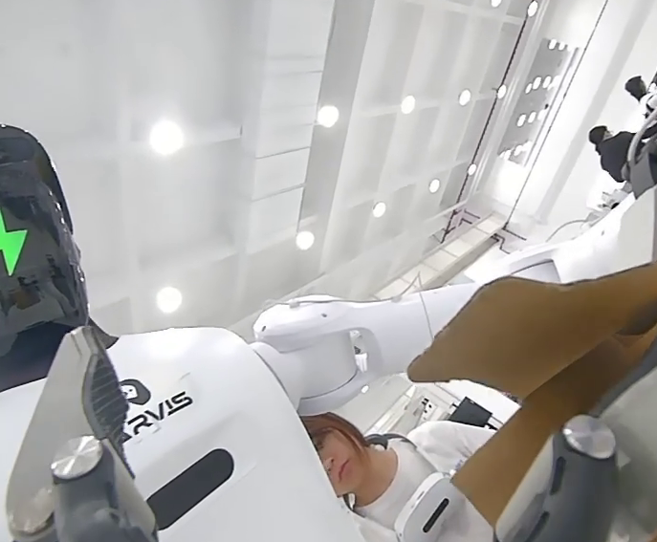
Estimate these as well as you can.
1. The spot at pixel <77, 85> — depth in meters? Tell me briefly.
The distance between the lens and the spot at pixel <77, 85> is 3.46 meters.
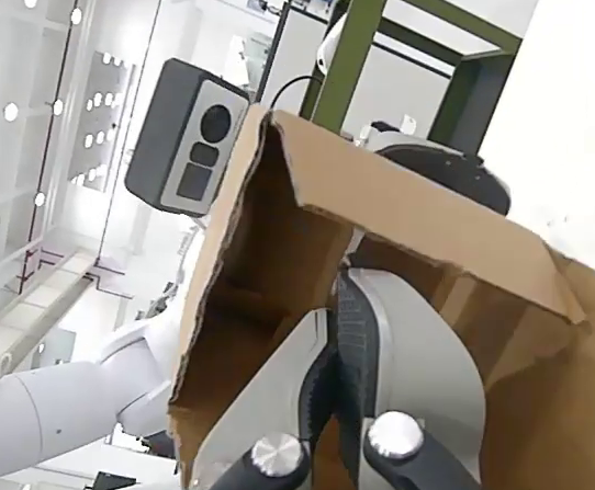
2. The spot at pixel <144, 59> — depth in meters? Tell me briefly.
The distance between the lens and the spot at pixel <144, 59> is 6.30 meters.
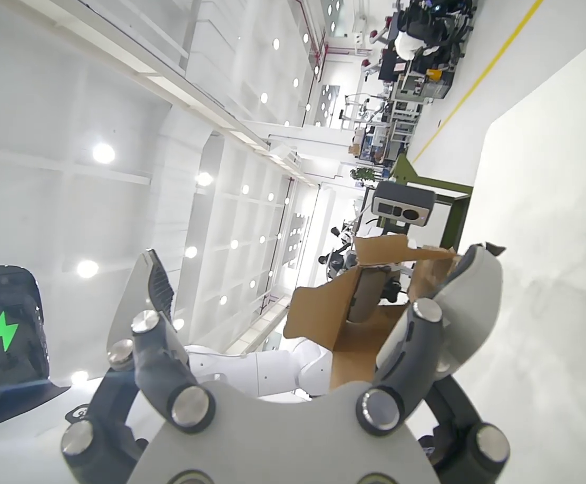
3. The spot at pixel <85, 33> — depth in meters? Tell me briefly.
The distance between the lens and the spot at pixel <85, 33> is 2.67 meters.
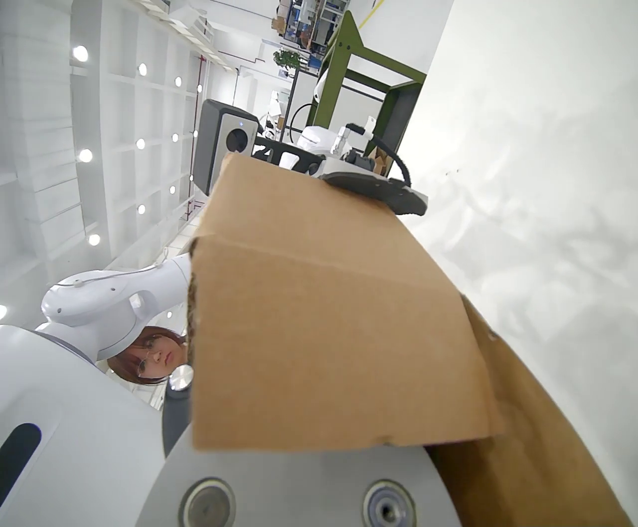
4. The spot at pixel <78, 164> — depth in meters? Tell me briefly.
The distance between the lens and the spot at pixel <78, 164> is 3.51 meters.
